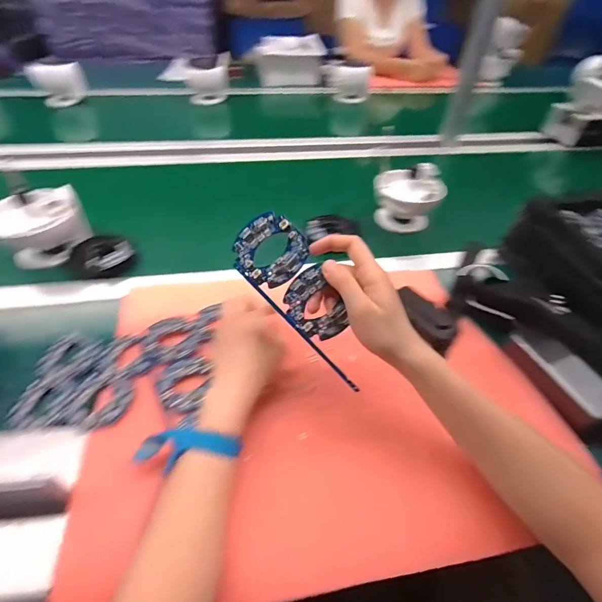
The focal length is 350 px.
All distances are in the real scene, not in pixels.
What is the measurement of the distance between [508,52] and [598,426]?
142.6 cm

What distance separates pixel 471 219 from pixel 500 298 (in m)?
0.797

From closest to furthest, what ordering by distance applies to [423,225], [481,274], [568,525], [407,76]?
1. [568,525]
2. [481,274]
3. [423,225]
4. [407,76]

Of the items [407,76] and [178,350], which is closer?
[178,350]

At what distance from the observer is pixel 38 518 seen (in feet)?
1.073

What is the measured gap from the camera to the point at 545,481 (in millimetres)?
292

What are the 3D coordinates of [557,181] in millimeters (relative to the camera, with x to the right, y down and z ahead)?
(734, -342, 1010)

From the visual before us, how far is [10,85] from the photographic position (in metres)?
1.282

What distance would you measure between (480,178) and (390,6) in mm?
943

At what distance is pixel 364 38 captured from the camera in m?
1.347

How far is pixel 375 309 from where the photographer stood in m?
0.306

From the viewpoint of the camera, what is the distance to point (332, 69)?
1.248 m

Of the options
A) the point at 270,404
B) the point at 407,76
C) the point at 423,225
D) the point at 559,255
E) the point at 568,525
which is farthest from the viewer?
the point at 407,76

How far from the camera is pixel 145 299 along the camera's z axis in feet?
1.707

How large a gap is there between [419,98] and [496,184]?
0.400 m

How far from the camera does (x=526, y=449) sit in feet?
0.972

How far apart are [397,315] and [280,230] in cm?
13.5

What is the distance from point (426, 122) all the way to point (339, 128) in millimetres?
349

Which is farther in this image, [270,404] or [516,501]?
[270,404]

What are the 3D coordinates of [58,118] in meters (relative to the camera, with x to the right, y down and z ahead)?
(-0.759, -0.572, 1.103)

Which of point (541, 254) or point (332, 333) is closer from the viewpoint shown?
point (332, 333)

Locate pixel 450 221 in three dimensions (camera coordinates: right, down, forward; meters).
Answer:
(0.528, -0.282, 1.246)

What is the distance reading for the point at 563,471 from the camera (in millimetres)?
293
